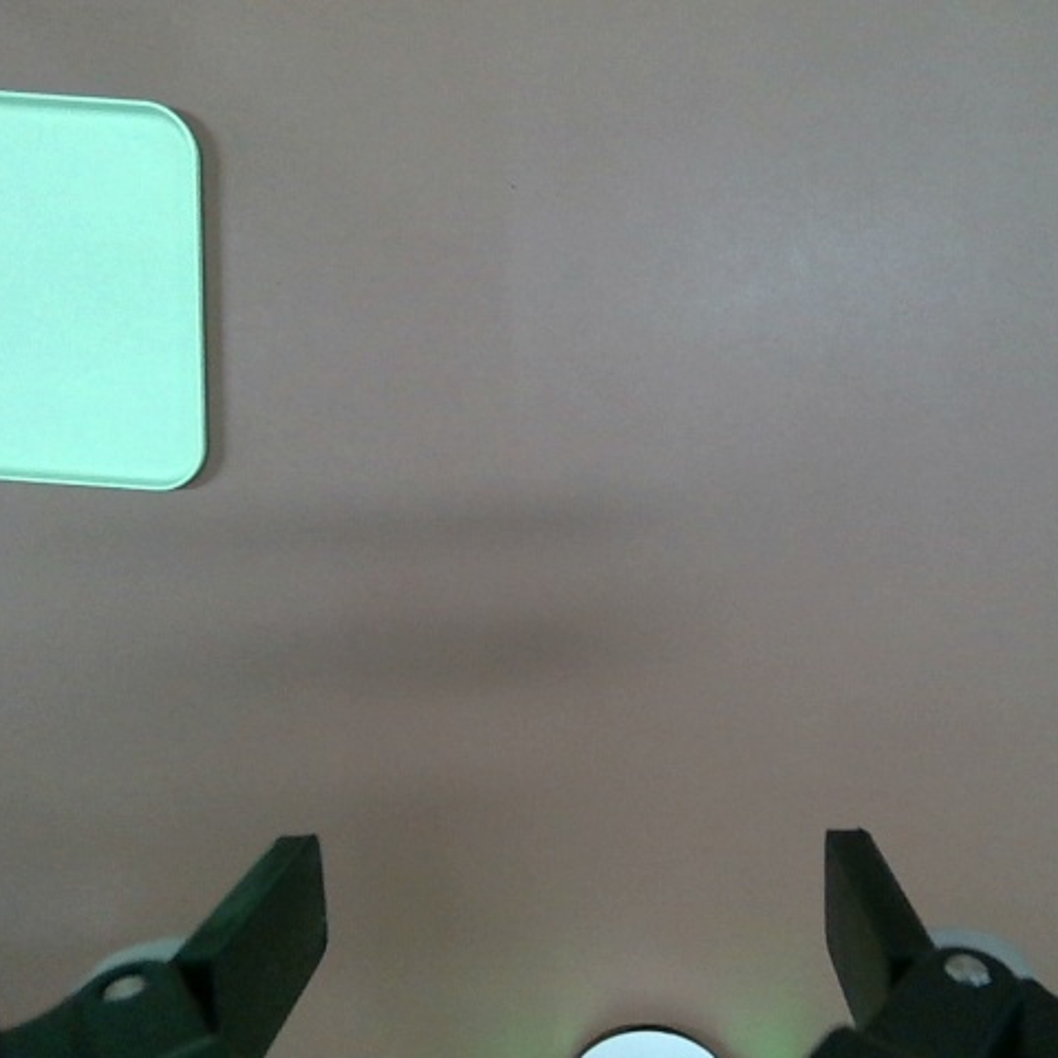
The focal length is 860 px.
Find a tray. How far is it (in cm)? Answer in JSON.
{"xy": [60, 199], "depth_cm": 59.0}
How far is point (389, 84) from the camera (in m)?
0.57
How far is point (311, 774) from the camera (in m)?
0.67
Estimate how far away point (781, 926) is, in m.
0.68
